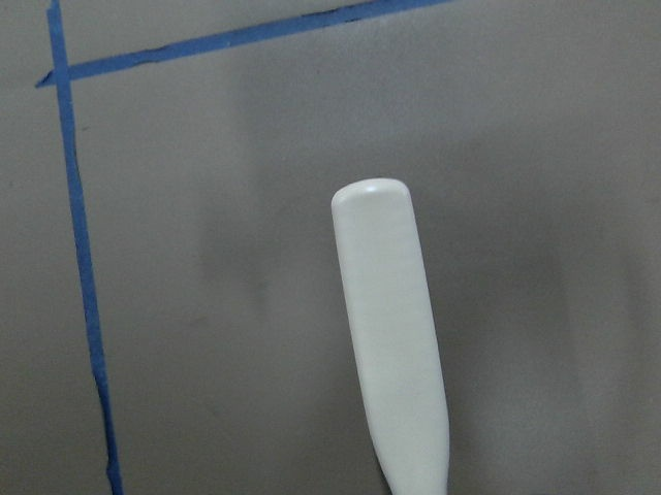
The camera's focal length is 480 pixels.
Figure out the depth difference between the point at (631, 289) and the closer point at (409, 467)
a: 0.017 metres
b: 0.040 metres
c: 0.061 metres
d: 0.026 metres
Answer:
b: 0.040 metres
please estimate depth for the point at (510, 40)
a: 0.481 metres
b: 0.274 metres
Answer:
b: 0.274 metres
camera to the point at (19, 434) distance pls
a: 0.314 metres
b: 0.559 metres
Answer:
a: 0.314 metres
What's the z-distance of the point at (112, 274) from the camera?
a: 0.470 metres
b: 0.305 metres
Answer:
b: 0.305 metres
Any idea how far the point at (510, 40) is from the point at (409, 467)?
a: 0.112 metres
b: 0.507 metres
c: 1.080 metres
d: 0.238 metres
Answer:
d: 0.238 metres
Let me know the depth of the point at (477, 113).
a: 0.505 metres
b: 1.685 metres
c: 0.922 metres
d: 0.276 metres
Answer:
d: 0.276 metres
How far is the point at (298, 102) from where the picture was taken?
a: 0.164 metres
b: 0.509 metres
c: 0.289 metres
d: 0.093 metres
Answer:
c: 0.289 metres
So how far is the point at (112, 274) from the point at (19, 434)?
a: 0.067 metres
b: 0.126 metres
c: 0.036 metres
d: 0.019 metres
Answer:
b: 0.126 metres
